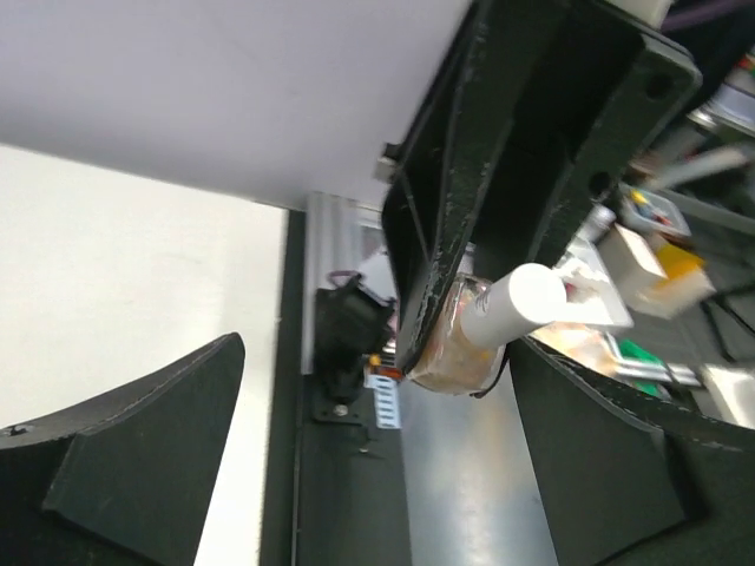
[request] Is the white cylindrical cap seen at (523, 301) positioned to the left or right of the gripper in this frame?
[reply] right
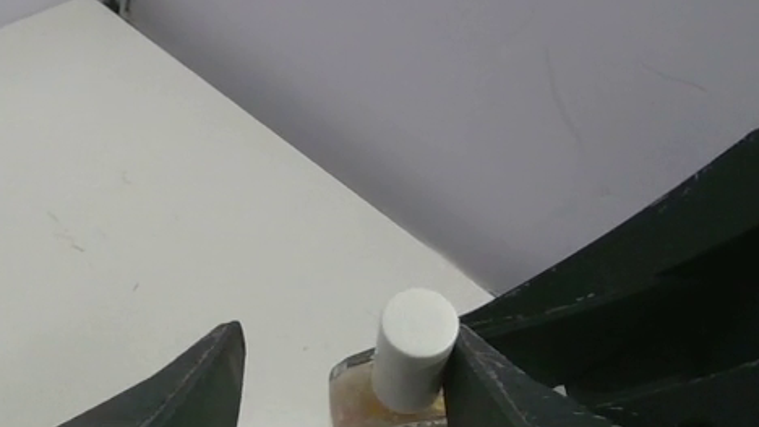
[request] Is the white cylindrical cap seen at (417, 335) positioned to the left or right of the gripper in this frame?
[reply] right
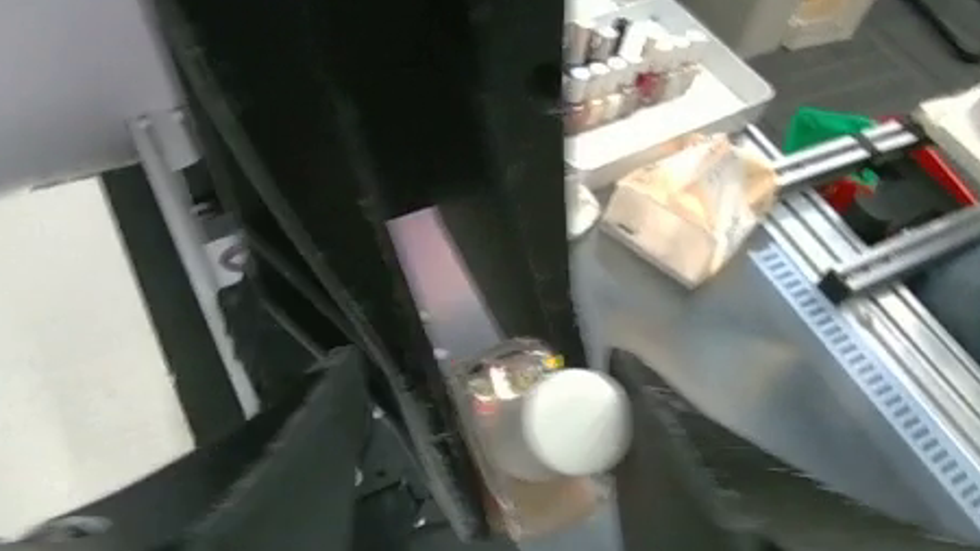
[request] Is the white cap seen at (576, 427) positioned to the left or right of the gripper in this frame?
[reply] right
